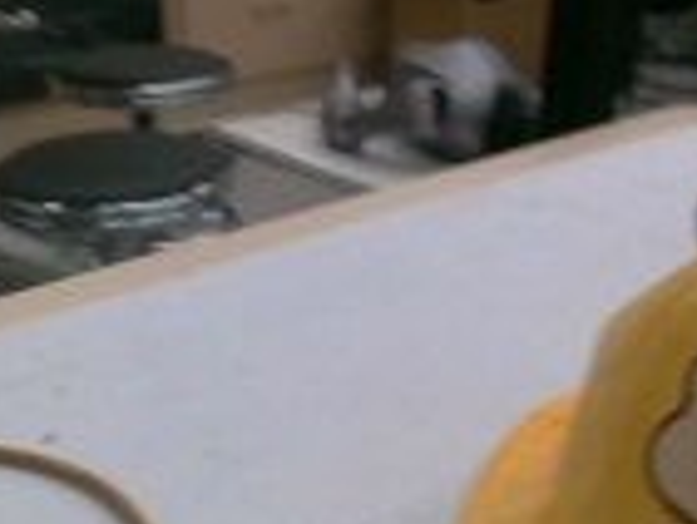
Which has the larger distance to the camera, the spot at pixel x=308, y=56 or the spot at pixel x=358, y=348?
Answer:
the spot at pixel x=308, y=56
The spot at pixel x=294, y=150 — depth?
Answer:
~268 cm
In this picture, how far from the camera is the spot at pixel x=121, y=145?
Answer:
~145 cm
